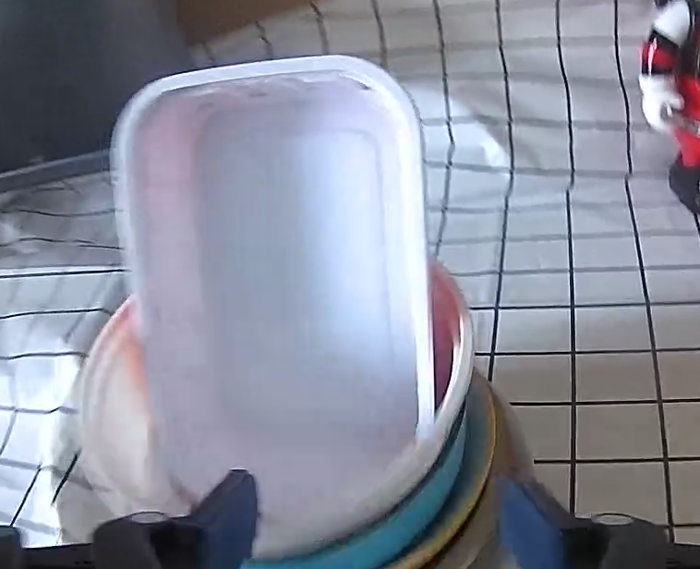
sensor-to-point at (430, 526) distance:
22 centimeters.
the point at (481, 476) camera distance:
23 centimeters.
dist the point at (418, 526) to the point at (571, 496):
12 centimeters.
